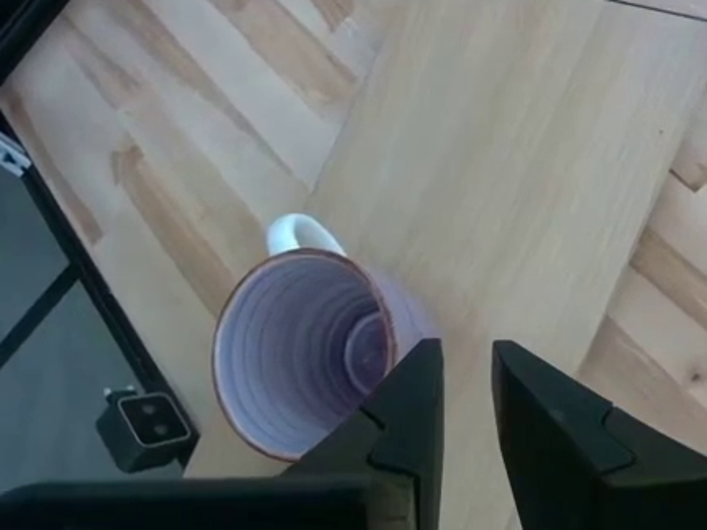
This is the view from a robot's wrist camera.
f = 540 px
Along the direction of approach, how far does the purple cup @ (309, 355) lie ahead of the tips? 152 mm in the pointing direction.
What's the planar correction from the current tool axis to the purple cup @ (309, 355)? The sideways and vertical offset from the gripper's axis to the purple cup @ (309, 355) is 75 mm to the left and 85 mm down.
